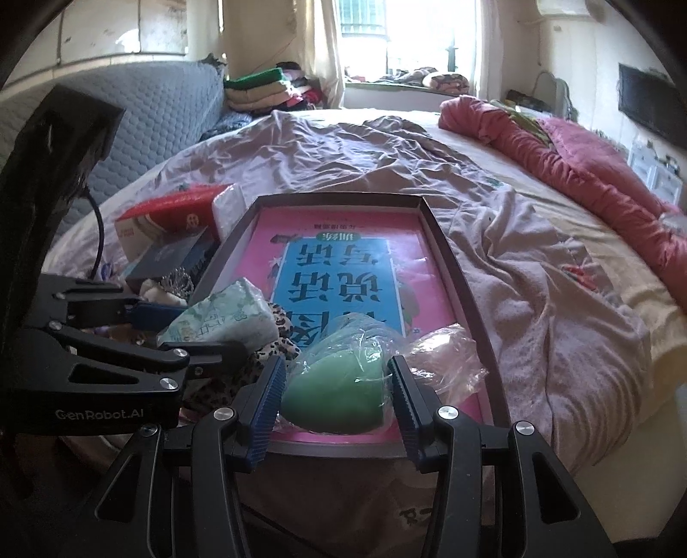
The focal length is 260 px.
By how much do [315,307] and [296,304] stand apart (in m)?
0.02

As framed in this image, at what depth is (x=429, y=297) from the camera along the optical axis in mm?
232

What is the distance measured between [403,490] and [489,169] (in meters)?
0.71

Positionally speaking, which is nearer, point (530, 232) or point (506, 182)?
point (530, 232)

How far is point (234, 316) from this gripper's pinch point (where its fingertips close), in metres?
0.07

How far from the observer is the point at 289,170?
1.707 ft

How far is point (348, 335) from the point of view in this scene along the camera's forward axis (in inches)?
4.75

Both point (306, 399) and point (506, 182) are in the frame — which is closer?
point (306, 399)

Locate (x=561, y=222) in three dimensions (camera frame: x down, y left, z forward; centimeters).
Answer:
(-13.3, -41.8, 35.3)

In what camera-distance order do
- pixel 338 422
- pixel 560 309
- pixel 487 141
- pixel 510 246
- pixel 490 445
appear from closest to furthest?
pixel 490 445, pixel 338 422, pixel 560 309, pixel 510 246, pixel 487 141

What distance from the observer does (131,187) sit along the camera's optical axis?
0.62 m

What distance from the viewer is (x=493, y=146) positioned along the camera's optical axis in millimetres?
766

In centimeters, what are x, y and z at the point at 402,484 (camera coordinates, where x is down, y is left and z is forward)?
(12.6, -4.2, 13.8)

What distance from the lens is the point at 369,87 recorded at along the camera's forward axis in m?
2.24

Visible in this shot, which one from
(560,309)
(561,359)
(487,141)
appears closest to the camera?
(561,359)

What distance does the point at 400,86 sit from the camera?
2.19 meters

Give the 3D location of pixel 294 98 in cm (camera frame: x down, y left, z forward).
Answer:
(-141.5, 32.2, 152.7)

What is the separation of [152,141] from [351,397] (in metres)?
1.25

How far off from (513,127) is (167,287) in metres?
1.09

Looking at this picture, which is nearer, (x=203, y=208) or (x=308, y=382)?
(x=308, y=382)

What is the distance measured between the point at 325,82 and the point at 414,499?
286.1cm

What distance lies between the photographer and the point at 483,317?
0.20 meters

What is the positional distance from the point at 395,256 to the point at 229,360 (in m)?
0.20

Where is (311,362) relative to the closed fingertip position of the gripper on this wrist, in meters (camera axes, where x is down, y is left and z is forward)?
(-0.007, 0.013, -0.018)

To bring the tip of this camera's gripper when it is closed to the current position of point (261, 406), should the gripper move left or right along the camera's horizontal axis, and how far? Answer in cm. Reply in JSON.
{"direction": "left", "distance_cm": 2.7}

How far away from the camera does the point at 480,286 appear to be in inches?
8.41

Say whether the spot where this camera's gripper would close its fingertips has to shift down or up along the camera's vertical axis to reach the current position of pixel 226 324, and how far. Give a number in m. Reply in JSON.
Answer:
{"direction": "up", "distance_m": 0.019}
